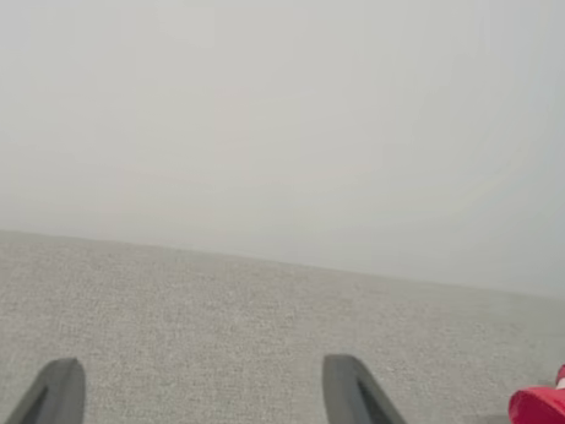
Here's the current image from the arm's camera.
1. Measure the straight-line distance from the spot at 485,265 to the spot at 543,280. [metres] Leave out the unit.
0.082
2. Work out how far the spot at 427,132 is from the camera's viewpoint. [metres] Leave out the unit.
0.707
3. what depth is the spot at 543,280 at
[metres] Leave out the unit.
0.789
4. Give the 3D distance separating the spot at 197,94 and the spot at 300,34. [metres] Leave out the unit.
0.120
